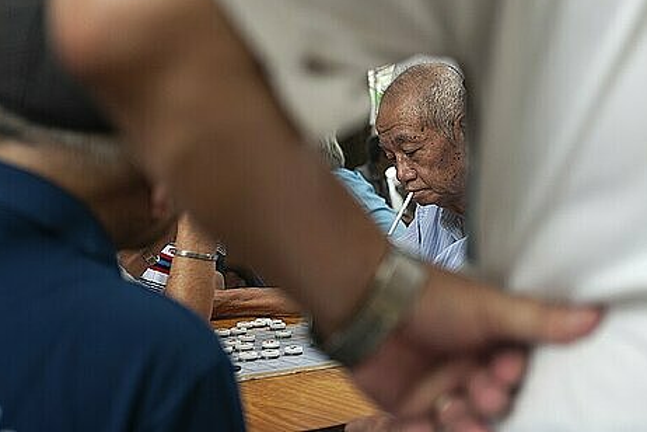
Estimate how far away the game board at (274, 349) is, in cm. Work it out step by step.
Edges: (215, 330), (332, 365)
True size ≈ 25.6 cm
Apparent size = √((332 - 215)² + (365 - 330)²) = 122 px
Focal length ≈ 1050 px
Distance = focal length × true size / apparent size = 1050 × 25.6 / 122 = 220.3 cm
